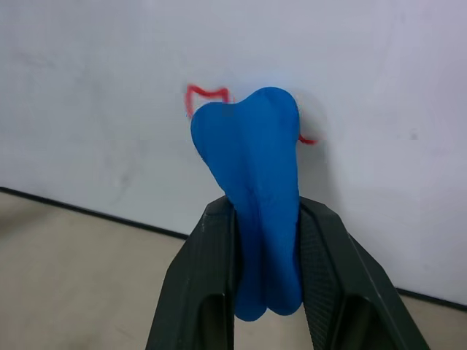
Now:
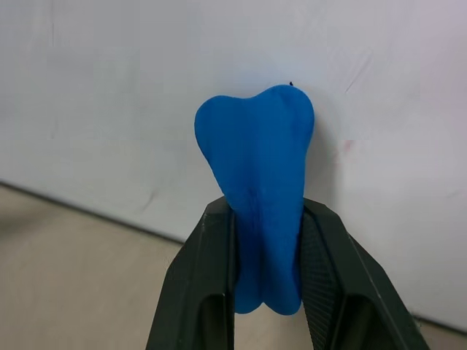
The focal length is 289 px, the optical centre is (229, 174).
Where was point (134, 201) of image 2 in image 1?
[108, 191]
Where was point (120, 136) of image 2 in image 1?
[83, 125]
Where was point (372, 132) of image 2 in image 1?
[313, 88]
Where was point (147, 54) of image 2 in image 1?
[92, 38]
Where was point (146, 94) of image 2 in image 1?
[98, 78]
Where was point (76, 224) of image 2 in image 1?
[57, 219]
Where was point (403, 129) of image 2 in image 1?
[343, 81]
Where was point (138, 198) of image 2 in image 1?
[111, 187]
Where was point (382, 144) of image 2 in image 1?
[326, 99]
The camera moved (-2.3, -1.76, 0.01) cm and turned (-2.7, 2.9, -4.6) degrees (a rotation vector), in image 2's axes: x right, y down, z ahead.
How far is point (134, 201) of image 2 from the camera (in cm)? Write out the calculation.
Same point in image 1: (108, 191)
Lens distortion: small
With the camera's turn undone = (108, 191) rotated by (2.7, -2.9, 4.6) degrees = (90, 167)
Disparity in x = 90 - 134 = -44 px
Pixels from centre = 90 - 229 = -139 px
Depth = (focal length * move right - pixels from centre * move ahead) / disparity = (289 * (-2.3) - (-139) * 0.01) / (-44) = (-664.7 - (-1.39)) / (-44) = -663.31 / (-44) = 15.1 cm
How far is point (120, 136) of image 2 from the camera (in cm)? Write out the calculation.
Same point in image 1: (83, 125)
Lens distortion: small
With the camera's turn undone = (83, 125) rotated by (2.7, -2.9, 4.6) degrees = (68, 97)
Disparity in x = 68 - 120 = -52 px
Pixels from centre = 68 - 229 = -161 px
Depth = (focal length * move right - pixels from centre * move ahead) / disparity = (289 * (-2.3) - (-161) * 0.01) / (-52) = (-664.7 - (-1.61)) / (-52) = -663.09 / (-52) = 12.8 cm
